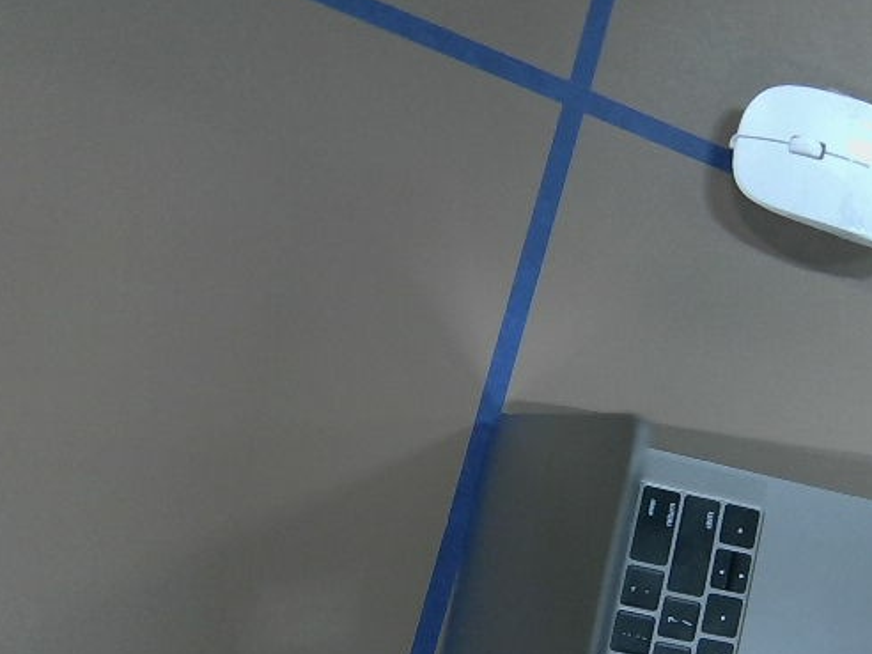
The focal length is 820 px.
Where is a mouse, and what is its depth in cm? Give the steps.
Position in the image: (830, 160)
Edges: (820, 227), (866, 102)
Apparent span = sqrt((866 - 820)^2 + (227 - 102)^2) = 133 px
Real span: about 5.9 cm
Distance from the camera = focal length * real span / apparent span = 820 * 5.9 / 133 = 36.4 cm
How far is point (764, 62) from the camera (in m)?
0.37
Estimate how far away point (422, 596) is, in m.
0.33
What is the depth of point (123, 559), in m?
0.30
